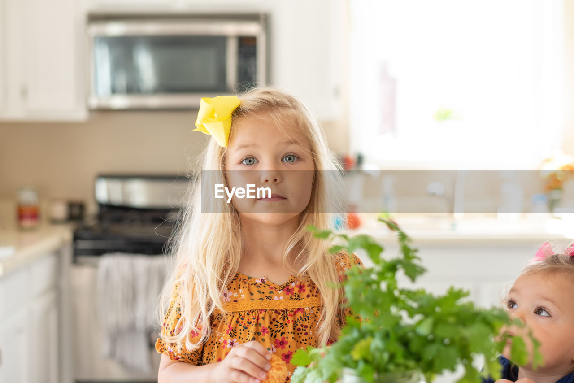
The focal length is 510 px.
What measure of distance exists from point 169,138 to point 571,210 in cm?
226

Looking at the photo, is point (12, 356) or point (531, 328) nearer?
point (531, 328)

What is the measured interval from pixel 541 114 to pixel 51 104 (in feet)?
8.77

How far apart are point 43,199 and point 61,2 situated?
1.09 metres

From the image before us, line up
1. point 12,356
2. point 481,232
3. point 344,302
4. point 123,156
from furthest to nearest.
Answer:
point 123,156 > point 481,232 > point 12,356 > point 344,302

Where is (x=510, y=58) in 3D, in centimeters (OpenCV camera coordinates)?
(131, -78, 299)

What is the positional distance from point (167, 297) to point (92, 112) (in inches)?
78.2

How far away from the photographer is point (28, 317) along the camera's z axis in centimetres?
206

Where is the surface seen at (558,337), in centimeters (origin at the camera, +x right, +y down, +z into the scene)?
(43, 23, 80)

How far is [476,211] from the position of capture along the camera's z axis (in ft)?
9.49

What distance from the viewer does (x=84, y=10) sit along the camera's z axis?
2.50 meters

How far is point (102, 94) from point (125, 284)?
94 centimetres

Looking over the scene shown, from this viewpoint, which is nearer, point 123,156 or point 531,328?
point 531,328

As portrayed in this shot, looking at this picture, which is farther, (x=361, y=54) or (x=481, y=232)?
(x=361, y=54)

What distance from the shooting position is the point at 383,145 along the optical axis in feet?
9.96

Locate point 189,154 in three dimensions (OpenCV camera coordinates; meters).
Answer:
(-0.54, -0.21, 2.83)

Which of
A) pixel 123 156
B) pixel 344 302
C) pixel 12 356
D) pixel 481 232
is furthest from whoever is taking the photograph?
pixel 123 156

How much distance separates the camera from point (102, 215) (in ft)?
8.93

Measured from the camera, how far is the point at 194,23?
246 centimetres

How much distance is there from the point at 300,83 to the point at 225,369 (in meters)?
1.95

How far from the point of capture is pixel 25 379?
6.80ft

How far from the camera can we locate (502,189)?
2.89 meters

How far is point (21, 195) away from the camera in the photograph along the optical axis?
8.60ft
